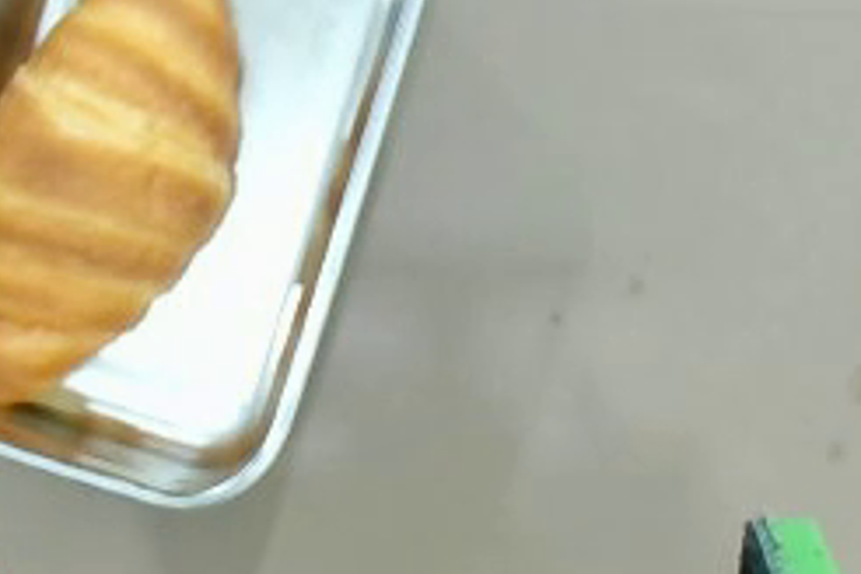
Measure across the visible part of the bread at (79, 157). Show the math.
Actual span ≈ 7.0 cm
Edges: (5, 94), (194, 255)
Span in pixels = √((194 - 5)² + (255 - 94)²) = 248 px
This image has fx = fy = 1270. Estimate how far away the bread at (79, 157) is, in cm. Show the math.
Distance = focal length · actual span / span in pixels = 1270 · 7.0 / 248 = 35.8 cm
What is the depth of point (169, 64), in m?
0.347
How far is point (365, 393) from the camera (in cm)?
38.0
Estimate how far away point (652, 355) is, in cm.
37.9
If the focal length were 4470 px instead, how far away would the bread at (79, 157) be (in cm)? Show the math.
Distance = focal length · actual span / span in pixels = 4470 · 7.0 / 248 = 126.2 cm
